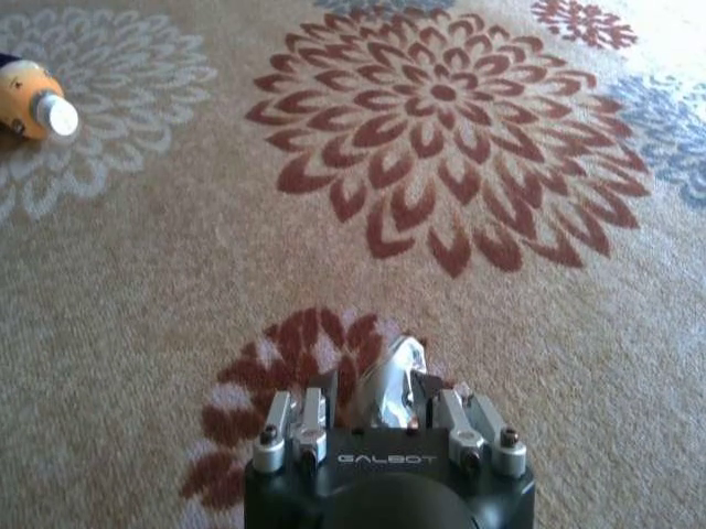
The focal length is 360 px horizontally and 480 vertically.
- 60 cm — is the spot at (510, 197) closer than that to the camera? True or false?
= True
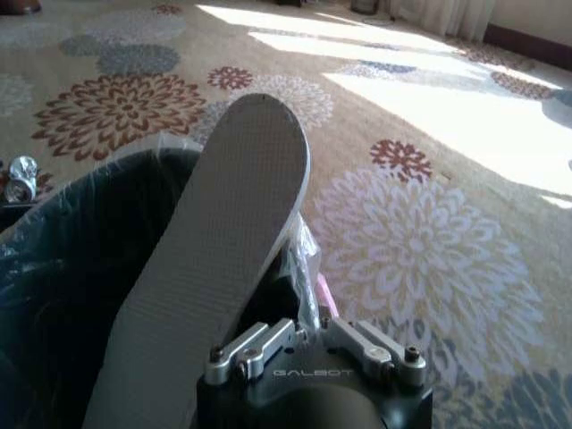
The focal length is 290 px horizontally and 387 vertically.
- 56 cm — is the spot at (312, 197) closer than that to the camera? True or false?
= False
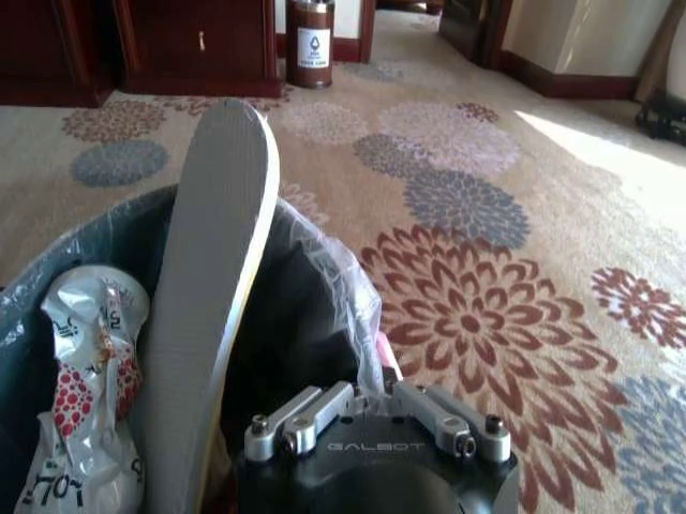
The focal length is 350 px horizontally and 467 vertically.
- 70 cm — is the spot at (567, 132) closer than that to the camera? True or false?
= False
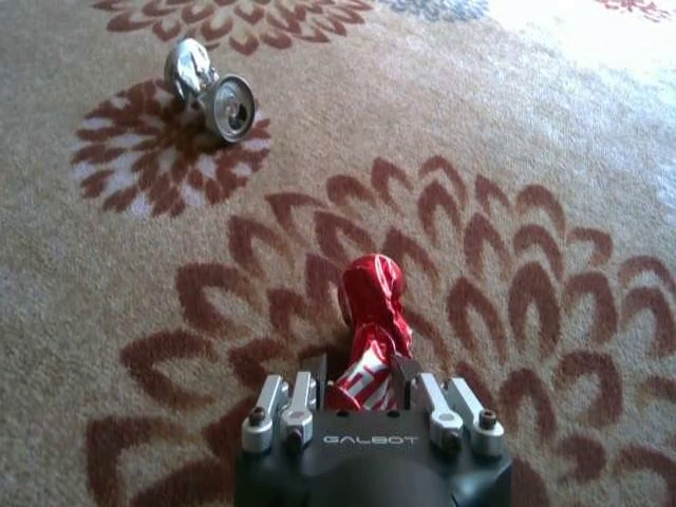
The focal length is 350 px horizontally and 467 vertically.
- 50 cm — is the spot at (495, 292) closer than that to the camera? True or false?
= True
